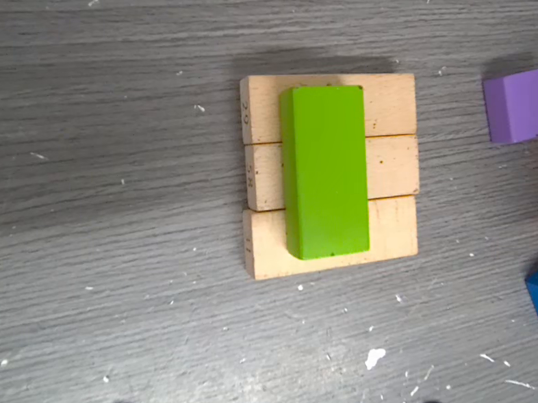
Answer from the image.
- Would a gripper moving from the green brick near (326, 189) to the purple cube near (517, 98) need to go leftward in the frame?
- No.
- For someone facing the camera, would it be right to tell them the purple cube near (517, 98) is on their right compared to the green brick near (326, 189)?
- No.
